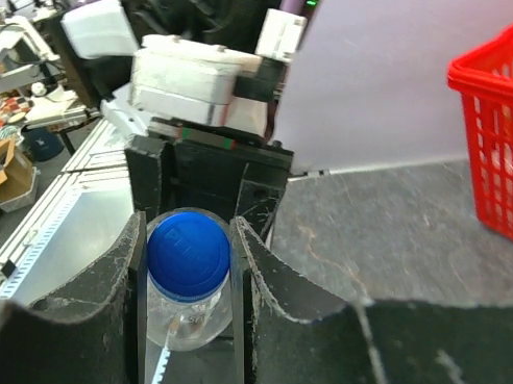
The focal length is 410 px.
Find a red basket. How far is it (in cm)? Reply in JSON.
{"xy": [496, 101], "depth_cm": 40.7}
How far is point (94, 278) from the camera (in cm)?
9.1
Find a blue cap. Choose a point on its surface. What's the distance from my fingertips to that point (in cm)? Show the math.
Where the fingertips would meet: pixel (191, 224), depth ~ 14.9 cm
Blue cap: pixel (189, 245), depth ~ 13.5 cm
Ahead = object depth - fingertip depth = 13.5 - 14.9 = -1.4 cm
Right of the fingertips ~ -0.1 cm
Down from the fingertips ~ 0.5 cm
Total distance = sqrt(ahead**2 + right**2 + down**2) = sqrt((-1.4)**2 + (-0.1)**2 + 0.5**2) = 1.5 cm
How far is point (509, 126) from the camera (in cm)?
42.7
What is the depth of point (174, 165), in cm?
23.0
